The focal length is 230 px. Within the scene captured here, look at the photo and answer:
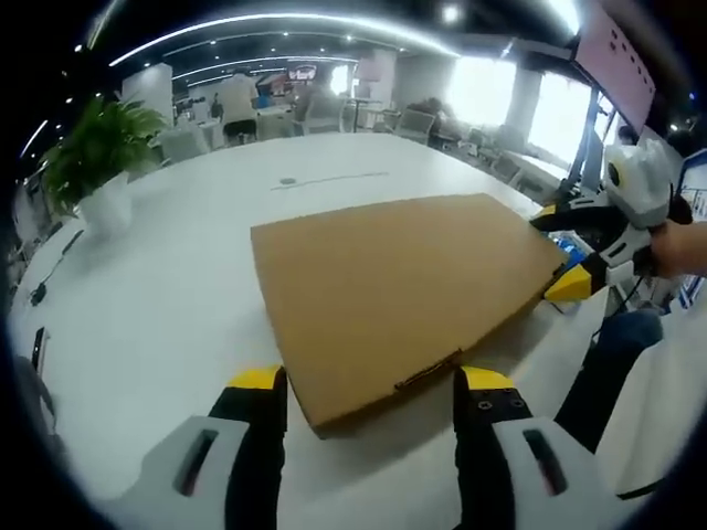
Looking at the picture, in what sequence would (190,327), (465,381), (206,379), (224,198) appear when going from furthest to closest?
(224,198), (190,327), (206,379), (465,381)

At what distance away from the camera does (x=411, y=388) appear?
100 millimetres

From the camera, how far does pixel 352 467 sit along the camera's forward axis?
124 millimetres

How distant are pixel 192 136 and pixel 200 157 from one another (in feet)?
0.37

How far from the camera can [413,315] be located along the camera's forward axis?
0.405 ft

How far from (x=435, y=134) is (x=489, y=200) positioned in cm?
332.4

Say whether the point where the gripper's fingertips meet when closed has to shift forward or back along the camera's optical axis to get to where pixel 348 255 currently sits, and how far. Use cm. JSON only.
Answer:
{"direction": "forward", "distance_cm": 3.0}

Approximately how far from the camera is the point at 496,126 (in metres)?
3.05

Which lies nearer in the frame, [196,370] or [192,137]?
[196,370]

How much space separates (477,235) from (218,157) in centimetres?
87.8

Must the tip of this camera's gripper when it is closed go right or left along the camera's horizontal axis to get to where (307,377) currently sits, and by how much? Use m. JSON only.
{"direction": "left", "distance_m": 0.023}

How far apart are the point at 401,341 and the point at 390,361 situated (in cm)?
1.3

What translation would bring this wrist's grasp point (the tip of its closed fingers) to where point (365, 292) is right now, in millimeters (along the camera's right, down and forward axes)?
(2, -37, 8)

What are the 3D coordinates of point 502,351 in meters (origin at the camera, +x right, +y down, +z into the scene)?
(0.145, 0.088, 0.208)

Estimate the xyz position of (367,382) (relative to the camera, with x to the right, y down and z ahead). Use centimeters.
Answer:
(0.1, 4.9, 9.3)

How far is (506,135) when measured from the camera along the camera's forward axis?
298.0 centimetres

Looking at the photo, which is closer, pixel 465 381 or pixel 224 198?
pixel 465 381

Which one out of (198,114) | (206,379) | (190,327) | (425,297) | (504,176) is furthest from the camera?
(198,114)

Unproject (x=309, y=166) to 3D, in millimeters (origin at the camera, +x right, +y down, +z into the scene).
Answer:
(-149, -271, 563)

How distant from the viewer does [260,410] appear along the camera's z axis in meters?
0.07

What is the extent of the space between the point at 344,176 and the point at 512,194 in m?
0.52

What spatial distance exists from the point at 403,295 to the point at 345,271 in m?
0.04

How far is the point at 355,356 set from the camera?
4.03 inches

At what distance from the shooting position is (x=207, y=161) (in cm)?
62.7

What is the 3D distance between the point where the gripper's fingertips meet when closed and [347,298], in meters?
0.04

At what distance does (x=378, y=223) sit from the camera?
0.19 metres

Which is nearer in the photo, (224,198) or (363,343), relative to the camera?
(363,343)
